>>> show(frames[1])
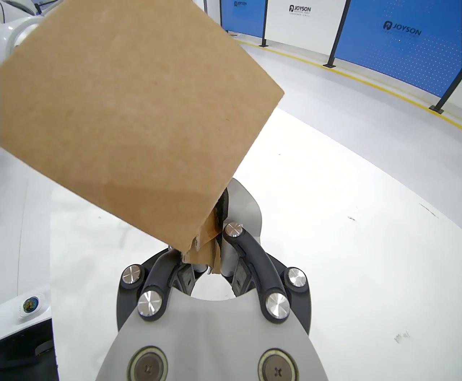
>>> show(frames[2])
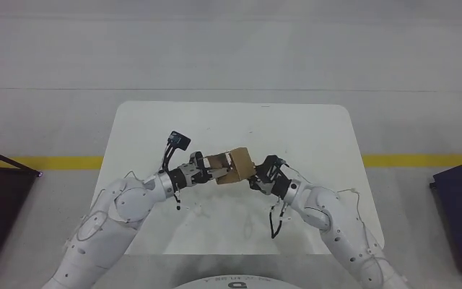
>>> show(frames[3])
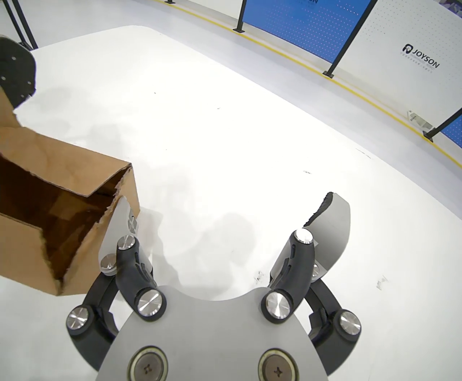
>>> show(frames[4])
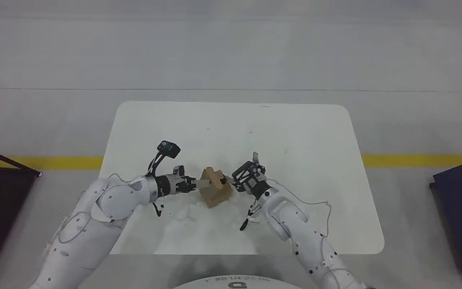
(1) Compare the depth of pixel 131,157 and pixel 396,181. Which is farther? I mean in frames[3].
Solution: Pixel 396,181
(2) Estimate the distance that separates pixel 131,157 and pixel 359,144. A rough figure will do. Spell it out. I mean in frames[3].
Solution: One hundred eighty-one centimetres
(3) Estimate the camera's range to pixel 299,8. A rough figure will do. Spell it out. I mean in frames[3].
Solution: One hundred seventy-six centimetres
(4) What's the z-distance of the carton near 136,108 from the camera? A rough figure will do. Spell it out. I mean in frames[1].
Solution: Six centimetres
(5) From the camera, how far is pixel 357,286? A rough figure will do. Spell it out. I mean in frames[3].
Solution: Eighteen centimetres
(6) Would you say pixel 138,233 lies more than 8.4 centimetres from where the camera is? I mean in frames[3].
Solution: Yes
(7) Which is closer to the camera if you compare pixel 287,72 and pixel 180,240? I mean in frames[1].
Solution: Pixel 180,240
